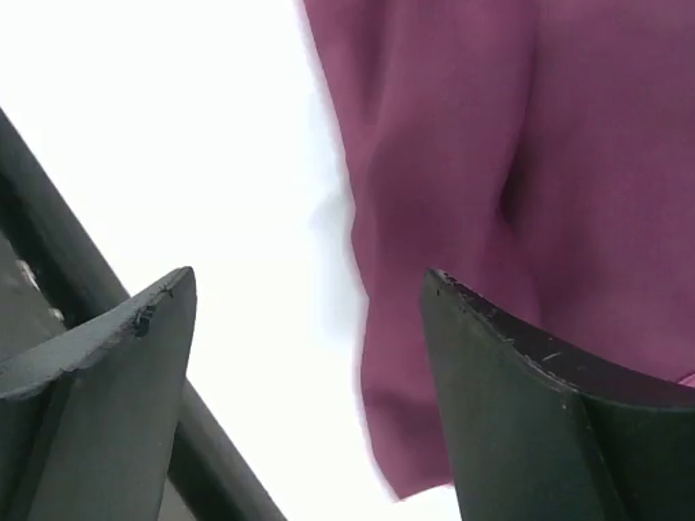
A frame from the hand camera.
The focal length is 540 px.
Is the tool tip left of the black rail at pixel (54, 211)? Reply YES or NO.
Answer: NO
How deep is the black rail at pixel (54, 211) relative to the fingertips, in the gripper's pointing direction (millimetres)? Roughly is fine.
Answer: Still 92 millimetres.
